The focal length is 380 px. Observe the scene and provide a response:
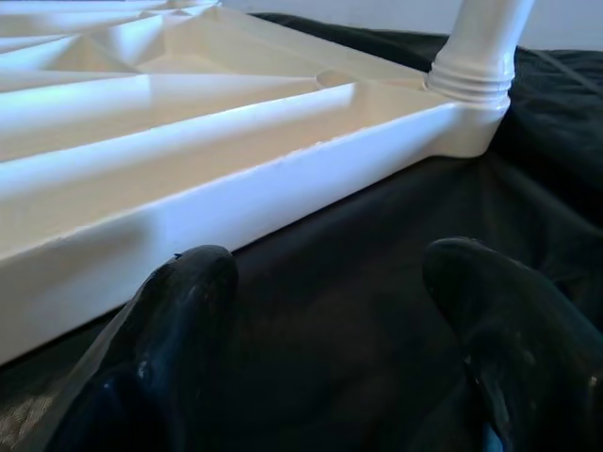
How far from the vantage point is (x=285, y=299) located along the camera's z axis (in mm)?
137

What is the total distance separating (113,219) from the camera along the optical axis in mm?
105

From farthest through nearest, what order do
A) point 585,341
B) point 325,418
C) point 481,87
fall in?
1. point 481,87
2. point 325,418
3. point 585,341

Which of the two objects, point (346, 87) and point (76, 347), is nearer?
point (76, 347)

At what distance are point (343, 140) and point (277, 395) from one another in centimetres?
10.2

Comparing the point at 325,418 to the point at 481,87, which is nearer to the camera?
the point at 325,418

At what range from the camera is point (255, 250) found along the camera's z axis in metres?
0.154

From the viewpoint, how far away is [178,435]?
0.210 feet

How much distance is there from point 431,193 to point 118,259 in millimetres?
155

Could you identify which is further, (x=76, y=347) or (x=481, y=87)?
(x=481, y=87)

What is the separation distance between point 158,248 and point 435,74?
0.628 ft

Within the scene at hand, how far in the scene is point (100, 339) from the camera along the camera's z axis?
6.1 centimetres

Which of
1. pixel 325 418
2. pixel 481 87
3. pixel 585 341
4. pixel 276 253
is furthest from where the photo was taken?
pixel 481 87

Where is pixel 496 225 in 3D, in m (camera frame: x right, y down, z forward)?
(0.095, 0.002, 0.184)

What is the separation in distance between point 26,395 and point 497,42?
0.257m

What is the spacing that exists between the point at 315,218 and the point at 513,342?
0.375ft

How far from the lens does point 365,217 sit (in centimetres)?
18.0

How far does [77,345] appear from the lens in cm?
11.3

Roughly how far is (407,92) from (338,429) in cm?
17.7

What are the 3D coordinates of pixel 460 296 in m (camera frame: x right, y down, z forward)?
(0.034, 0.016, 0.081)

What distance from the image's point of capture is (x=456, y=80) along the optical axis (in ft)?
0.718

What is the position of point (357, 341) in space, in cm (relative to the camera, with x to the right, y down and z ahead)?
(1.9, 3.9, 12.4)

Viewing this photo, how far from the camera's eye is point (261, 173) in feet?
0.447
